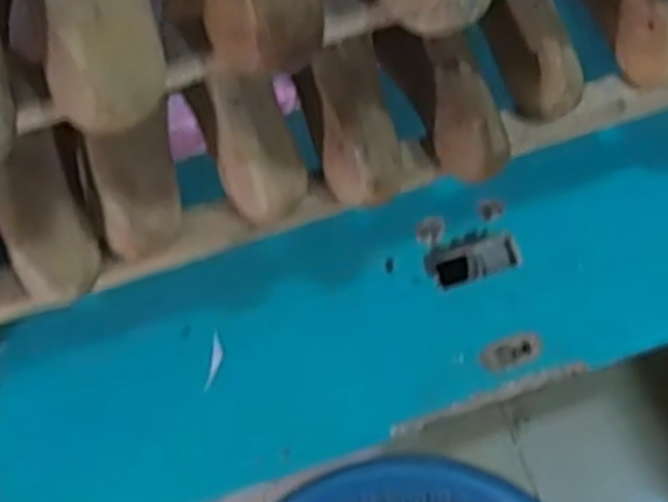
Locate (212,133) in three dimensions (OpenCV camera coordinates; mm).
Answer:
(-88, -87, 663)

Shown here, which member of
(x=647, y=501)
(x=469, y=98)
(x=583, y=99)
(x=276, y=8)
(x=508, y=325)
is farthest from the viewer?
(x=647, y=501)

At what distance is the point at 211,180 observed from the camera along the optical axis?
0.66 meters

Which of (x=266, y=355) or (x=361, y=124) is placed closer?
(x=361, y=124)

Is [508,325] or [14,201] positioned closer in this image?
[14,201]

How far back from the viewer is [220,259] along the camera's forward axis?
2.958 feet

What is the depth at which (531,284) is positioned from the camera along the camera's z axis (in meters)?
0.89

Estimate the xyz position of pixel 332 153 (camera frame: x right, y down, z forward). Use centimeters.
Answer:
(0.0, -7.0, 63.1)

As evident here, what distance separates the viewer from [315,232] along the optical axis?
0.90m

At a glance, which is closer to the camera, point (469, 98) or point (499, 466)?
point (469, 98)

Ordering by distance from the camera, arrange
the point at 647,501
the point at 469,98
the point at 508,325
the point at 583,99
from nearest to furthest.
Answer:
the point at 469,98
the point at 583,99
the point at 508,325
the point at 647,501

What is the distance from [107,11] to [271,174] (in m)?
0.20

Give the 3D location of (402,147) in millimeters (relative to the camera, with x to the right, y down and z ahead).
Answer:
(53, -79, 667)

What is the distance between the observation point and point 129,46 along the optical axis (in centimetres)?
44.5

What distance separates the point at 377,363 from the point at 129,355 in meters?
0.24

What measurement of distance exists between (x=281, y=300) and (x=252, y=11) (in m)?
0.51

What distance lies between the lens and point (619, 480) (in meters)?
1.37

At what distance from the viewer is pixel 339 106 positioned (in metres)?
0.61

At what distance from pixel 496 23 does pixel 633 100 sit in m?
0.12

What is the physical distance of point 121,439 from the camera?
897mm

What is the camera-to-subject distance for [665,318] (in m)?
0.86

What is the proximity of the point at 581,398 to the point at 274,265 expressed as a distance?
702 mm

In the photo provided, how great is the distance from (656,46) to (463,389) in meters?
0.39
